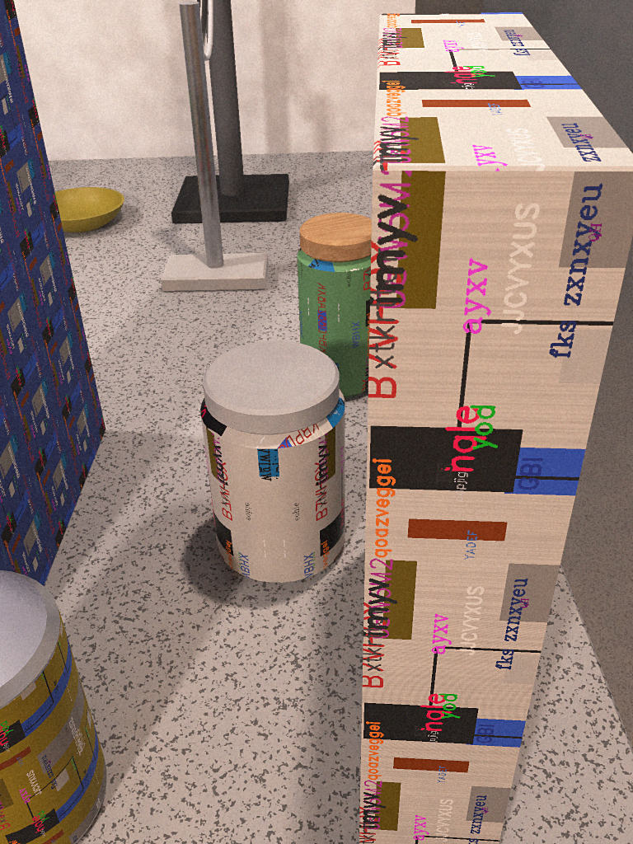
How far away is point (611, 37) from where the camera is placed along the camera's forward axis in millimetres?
3475

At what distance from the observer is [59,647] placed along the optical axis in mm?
299

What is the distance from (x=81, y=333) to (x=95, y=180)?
56.8 centimetres

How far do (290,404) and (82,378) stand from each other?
0.199 metres

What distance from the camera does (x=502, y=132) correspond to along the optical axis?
0.183 metres

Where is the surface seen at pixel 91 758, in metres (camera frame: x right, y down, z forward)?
(-0.094, 0.140, 0.336)

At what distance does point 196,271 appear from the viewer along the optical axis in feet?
2.509

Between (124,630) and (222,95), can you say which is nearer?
(124,630)

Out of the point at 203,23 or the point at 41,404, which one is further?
the point at 203,23

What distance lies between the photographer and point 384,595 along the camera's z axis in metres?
0.239

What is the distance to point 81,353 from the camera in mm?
529

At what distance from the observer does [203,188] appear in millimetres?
725

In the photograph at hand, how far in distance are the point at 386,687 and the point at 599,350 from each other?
0.137m

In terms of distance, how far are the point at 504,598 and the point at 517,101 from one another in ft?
0.450

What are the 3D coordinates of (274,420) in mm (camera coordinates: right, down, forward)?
(-21, -1, 391)

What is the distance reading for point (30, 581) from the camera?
317 mm

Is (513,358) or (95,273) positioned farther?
(95,273)

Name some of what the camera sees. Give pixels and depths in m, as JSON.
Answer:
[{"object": "bowl", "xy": [87, 207], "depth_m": 0.930}]
